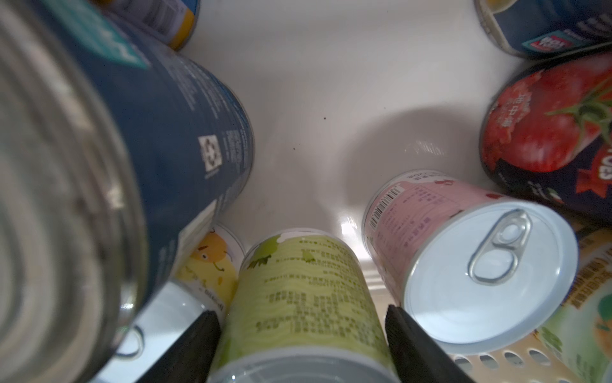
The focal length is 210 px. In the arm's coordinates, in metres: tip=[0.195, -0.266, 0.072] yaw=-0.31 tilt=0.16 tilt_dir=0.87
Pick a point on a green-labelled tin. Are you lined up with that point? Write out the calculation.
Green-labelled tin: pixel (297, 282)
Going straight down, the gripper lands at: (296, 246)
Error right in the picture: about -0.003 m
Error up in the picture: about 0.028 m (as if seen from straight overhead; perspective puts the point's pixel below the landing spot)
Picture right, in the arm's axes = (cos(yaw), sin(yaw)) = (cos(-0.31), sin(-0.31)) = (0.952, -0.305)
Picture up, in the arm's axes = (-sin(yaw), cos(yaw)) = (0.305, 0.952)
Move = error right * picture right + error up * picture up = -0.003 * (0.952, -0.305) + 0.028 * (0.305, 0.952) = (0.006, 0.028) m
Target = tip + move = (0.195, -0.266) + (0.006, 0.028) = (0.201, -0.238) m
Length of the move = sqrt(0.006^2 + 0.028^2) = 0.029 m
Lined up (within 0.02 m)? 0.029 >= 0.02, so no
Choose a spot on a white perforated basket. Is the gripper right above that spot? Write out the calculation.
White perforated basket: pixel (314, 65)
Going straight down, the gripper lands at: (296, 246)
Error right in the picture: about 0.010 m
Error up in the picture: about 0.105 m
Picture right, in the arm's axes = (cos(yaw), sin(yaw)) = (cos(-0.31), sin(-0.31)) = (0.952, -0.305)
Picture up, in the arm's axes = (-sin(yaw), cos(yaw)) = (0.305, 0.952)
Move = error right * picture right + error up * picture up = 0.010 * (0.952, -0.305) + 0.105 * (0.305, 0.952) = (0.042, 0.097) m
Target = tip + move = (0.195, -0.266) + (0.042, 0.097) = (0.237, -0.169) m
Length of the move = sqrt(0.042^2 + 0.097^2) = 0.106 m
Lined up (within 0.02 m)? 0.106 >= 0.02, so no
